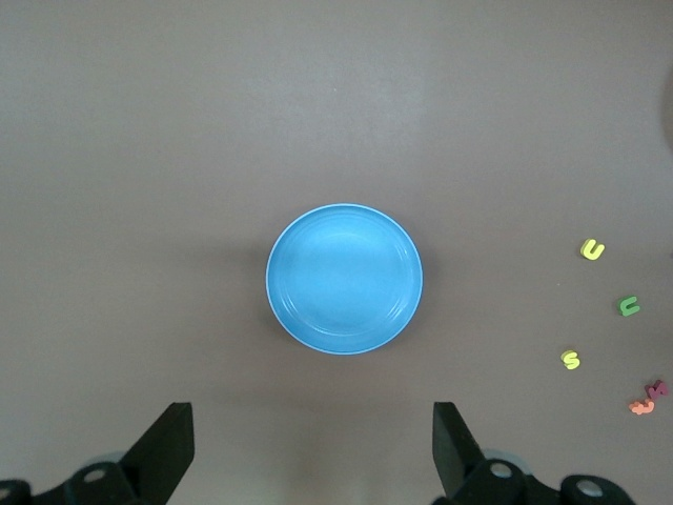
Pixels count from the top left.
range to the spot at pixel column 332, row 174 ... 50.8 cm
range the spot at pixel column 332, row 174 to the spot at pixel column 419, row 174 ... 10.8 cm
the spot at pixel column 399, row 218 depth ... 52.1 cm
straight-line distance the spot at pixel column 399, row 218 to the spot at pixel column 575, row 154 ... 23.4 cm
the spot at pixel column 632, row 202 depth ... 52.0 cm
